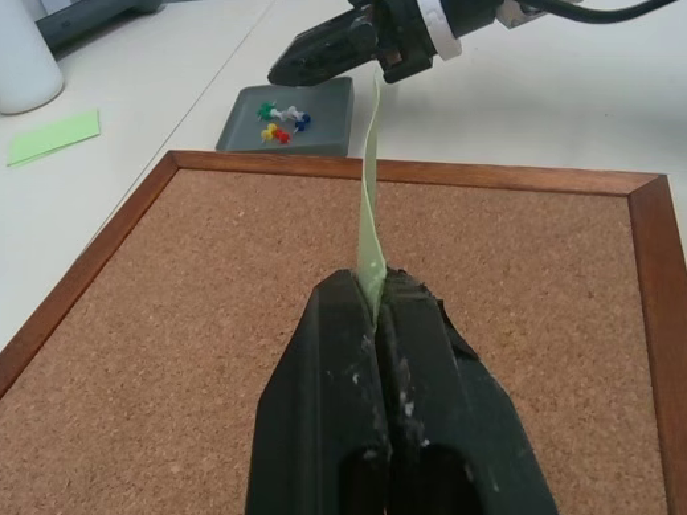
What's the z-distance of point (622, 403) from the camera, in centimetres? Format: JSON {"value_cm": 18.6}
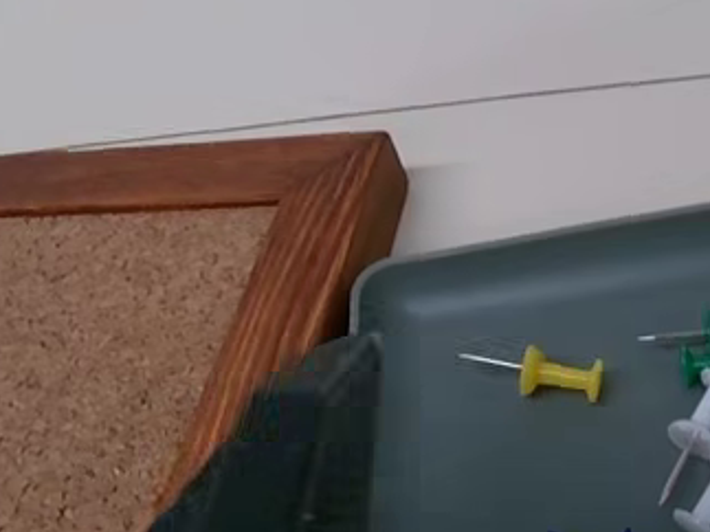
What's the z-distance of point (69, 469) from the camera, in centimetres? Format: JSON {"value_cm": 15.6}
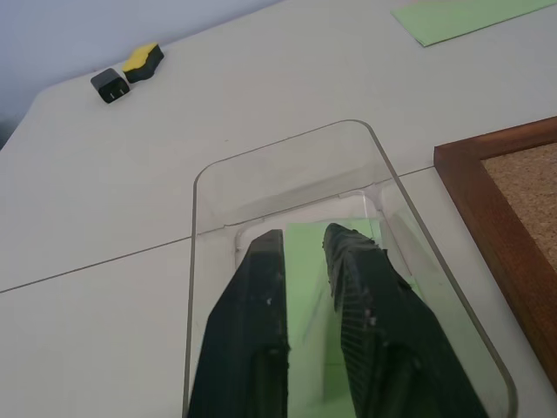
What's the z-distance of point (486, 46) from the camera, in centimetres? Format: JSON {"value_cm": 32.7}
